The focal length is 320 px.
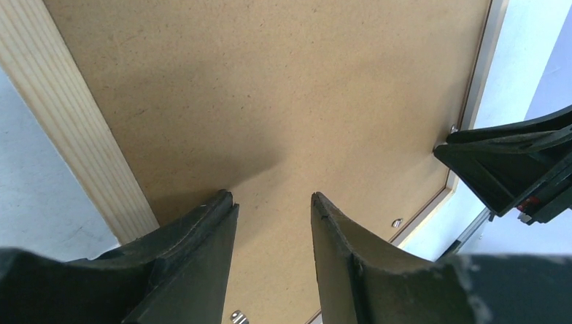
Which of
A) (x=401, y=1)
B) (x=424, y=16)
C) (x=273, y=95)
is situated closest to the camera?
(x=273, y=95)

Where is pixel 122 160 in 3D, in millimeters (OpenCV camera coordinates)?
(-56, 0, 106)

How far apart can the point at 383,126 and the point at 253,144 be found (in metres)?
0.118

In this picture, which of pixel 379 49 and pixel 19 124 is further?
pixel 379 49

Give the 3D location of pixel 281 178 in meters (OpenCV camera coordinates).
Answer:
(-0.002, 0.009, 0.176)

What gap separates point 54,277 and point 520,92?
0.609 m

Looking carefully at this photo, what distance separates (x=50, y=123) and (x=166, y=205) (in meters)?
0.056

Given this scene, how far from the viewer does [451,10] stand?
23.1 centimetres

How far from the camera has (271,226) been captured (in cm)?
18.7

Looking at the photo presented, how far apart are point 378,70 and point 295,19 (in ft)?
0.264

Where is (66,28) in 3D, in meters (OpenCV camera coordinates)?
(-0.060, -0.037, 0.085)

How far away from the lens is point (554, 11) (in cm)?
43.8

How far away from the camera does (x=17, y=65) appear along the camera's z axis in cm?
7.5

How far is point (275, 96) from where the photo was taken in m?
0.149

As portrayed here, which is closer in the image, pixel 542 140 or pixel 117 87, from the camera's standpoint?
pixel 117 87

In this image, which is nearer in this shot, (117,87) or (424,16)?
(117,87)

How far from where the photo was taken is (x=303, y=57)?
15.1 cm

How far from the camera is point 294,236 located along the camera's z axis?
8.17 inches

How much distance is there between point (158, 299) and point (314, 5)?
13.2 centimetres

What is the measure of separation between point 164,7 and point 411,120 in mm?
211

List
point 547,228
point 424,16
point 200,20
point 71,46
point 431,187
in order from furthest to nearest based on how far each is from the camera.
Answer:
point 547,228 → point 431,187 → point 424,16 → point 200,20 → point 71,46

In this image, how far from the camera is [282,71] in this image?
0.477 ft

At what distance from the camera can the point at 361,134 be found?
215 mm
